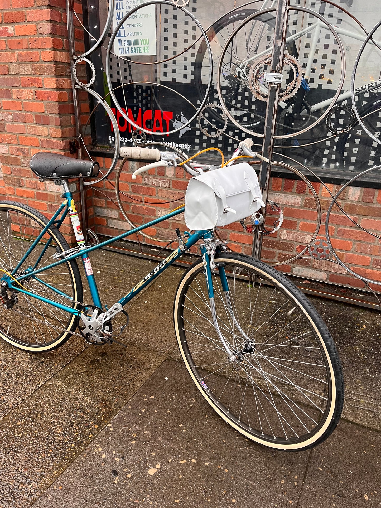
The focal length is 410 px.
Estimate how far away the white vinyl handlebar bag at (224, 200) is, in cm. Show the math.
Edge pixels: (184, 214), (261, 193)
Physical size ≈ 34.8 cm
Apparent size = √((261 − 184)² + (214 − 193)²) = 80 px
Depth = focal length × physical size / apparent size = 410 × 34.8 / 80 = 178.3 cm
